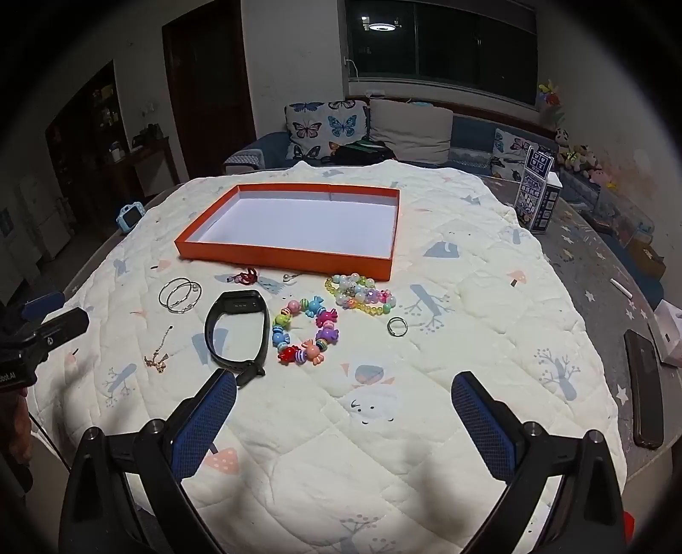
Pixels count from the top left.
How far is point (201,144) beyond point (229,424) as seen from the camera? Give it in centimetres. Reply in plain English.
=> Point (201,144) is farther by 181.6 cm.
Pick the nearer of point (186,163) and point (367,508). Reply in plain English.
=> I'd say point (367,508).
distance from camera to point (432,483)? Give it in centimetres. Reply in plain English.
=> The camera is 13.4 cm from point (432,483).
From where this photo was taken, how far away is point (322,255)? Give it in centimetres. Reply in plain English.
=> Somewhere near 27.6 cm.
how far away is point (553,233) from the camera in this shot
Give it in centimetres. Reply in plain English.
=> Roughly 36.2 cm from the viewpoint.
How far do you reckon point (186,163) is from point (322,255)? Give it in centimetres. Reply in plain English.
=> It's about 277.1 cm.
